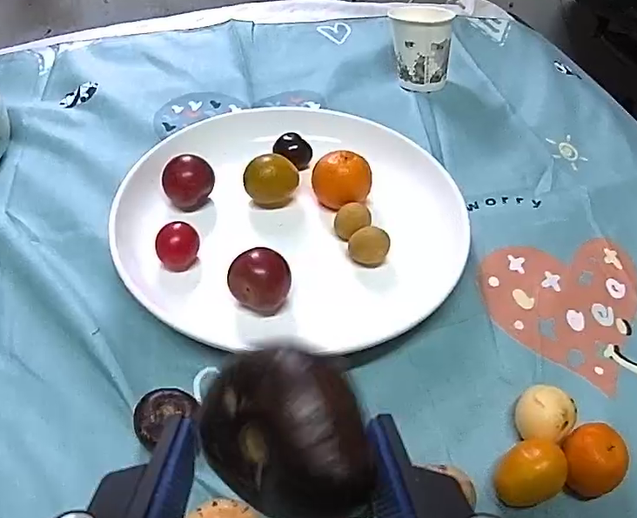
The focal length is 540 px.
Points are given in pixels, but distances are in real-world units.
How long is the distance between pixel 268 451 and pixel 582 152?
0.496 m

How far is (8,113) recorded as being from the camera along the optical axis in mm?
481

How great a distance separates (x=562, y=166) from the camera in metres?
0.472

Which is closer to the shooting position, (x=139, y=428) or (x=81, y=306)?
(x=139, y=428)

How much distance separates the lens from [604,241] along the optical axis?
411 millimetres

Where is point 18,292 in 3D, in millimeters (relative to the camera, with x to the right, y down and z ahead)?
(-215, 22, 341)

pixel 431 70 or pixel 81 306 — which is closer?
pixel 81 306

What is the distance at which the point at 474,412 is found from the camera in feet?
1.012

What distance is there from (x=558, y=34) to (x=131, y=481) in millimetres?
1599

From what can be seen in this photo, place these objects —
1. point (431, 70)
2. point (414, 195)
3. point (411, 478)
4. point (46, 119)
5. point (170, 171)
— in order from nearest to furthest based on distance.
point (411, 478), point (170, 171), point (414, 195), point (46, 119), point (431, 70)

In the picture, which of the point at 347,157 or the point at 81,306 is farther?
the point at 347,157

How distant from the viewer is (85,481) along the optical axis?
0.260m

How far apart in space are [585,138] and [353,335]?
35.5 cm

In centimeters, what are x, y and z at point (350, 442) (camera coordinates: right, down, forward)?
(0.7, 3.7, 10.4)

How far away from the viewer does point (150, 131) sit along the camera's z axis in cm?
47.6

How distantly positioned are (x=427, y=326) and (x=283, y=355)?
0.820 feet

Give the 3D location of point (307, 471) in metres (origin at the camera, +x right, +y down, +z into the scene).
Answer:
(-0.002, 0.043, 0.102)

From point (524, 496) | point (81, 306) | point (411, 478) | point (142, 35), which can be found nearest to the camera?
point (411, 478)

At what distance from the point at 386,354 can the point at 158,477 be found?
25.5cm

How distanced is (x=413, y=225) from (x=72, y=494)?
30.0 centimetres

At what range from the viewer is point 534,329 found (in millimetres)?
351

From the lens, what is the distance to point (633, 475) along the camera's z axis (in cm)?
28.1

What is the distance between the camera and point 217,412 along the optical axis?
11.0cm
